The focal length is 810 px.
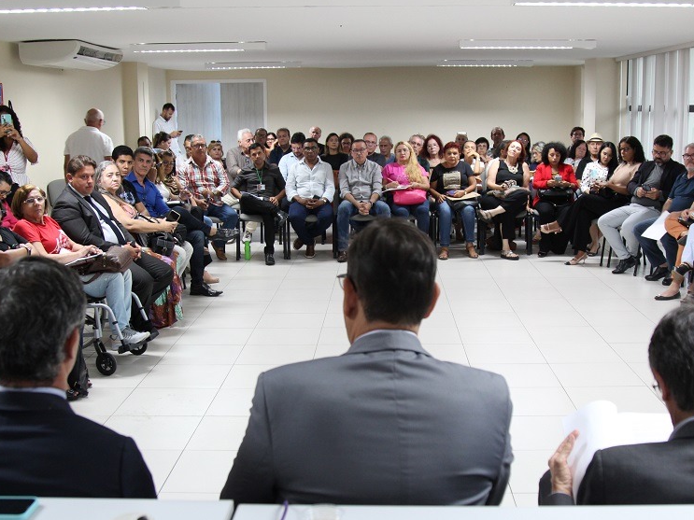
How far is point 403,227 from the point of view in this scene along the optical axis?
176 centimetres

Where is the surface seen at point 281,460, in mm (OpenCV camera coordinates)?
(-124, 382, 1545)

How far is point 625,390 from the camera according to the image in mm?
4517

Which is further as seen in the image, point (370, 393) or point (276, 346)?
point (276, 346)

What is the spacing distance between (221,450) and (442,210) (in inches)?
236

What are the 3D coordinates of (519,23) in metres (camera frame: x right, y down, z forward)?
(1.71, -2.34, 7.98)

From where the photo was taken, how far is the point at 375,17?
740cm

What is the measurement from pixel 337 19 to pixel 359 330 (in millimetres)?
6271

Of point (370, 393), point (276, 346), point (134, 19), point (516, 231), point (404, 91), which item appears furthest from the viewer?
point (404, 91)

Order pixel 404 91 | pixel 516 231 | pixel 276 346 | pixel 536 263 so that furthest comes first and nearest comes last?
pixel 404 91
pixel 516 231
pixel 536 263
pixel 276 346

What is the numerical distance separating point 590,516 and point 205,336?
4696 mm

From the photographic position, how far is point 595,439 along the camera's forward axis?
6.61ft

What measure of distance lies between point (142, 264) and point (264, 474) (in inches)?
170

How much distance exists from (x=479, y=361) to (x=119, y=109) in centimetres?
901

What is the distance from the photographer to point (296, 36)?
9.11 m

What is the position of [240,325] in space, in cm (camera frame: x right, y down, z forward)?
(-81, 50, 617)

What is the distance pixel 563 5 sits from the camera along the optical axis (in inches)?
255

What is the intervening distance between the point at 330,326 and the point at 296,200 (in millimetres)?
3385

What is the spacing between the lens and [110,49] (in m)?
10.5

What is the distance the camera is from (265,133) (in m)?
11.4

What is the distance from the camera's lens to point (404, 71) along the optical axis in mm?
14977

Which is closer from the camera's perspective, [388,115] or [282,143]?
[282,143]

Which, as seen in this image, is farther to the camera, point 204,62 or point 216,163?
point 204,62
